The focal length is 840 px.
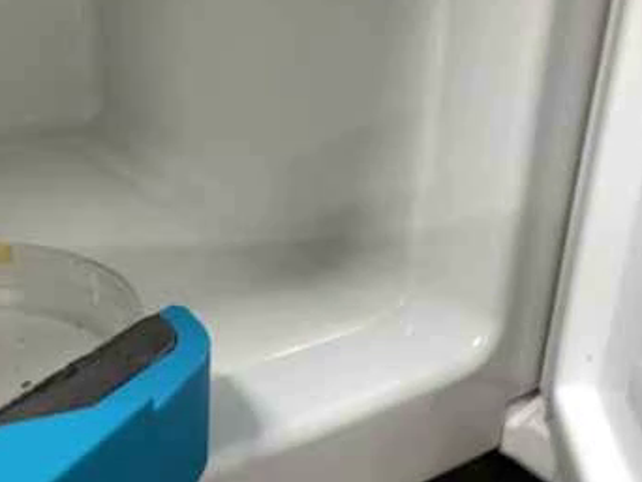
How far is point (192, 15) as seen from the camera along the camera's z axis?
276mm

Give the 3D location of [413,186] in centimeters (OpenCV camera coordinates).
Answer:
(2.3, -1.3, 20.8)

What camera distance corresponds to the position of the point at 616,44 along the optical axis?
6.29 inches

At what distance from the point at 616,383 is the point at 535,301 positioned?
0.083 ft

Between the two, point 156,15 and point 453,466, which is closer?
point 453,466

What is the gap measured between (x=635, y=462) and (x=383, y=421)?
0.051 metres

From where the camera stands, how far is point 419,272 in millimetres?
212

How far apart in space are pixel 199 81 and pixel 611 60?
5.94 inches

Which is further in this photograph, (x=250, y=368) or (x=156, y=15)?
(x=156, y=15)

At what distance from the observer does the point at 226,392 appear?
0.607 feet

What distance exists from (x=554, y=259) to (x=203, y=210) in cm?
11.6

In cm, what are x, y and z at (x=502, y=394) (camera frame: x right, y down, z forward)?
(4.3, 3.6, 20.2)

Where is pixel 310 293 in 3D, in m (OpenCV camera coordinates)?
(-0.003, 0.014, 0.221)

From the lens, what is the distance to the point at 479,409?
0.658 ft

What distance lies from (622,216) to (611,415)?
0.042 meters

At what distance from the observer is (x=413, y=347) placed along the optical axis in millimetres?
200

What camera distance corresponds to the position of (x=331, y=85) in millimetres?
227

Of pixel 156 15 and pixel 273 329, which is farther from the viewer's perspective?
pixel 156 15

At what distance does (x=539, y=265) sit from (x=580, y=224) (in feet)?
0.053

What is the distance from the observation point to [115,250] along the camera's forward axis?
244 mm

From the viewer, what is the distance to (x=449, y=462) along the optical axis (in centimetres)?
20.1
